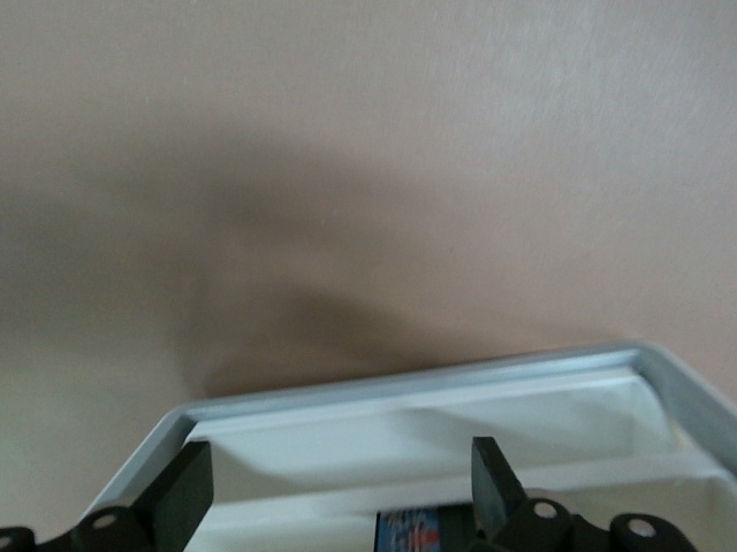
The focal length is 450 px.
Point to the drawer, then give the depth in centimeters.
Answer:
(553, 403), 22.9 centimeters

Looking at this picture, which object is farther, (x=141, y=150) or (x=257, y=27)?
(x=141, y=150)

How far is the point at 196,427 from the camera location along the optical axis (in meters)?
0.260

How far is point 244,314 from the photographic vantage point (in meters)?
0.256

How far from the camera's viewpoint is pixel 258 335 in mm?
260

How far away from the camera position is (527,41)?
0.637 feet

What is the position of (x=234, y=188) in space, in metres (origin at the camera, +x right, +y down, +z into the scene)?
(-0.071, -0.048, 0.230)

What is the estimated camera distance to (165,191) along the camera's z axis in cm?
23.4

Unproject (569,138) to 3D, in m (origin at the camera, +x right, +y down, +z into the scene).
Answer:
(0.092, -0.066, 0.207)

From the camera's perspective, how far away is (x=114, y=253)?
0.250 metres

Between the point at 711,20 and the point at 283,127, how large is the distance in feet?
0.624

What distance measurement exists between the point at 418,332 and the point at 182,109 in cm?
16.8

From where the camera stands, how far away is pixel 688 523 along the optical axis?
0.163 m

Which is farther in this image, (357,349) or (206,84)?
(357,349)

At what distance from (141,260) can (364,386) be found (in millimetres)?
144

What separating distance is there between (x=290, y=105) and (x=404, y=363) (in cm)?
15.1

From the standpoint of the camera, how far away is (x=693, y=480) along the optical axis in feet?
0.521

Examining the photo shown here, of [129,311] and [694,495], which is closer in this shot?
[694,495]
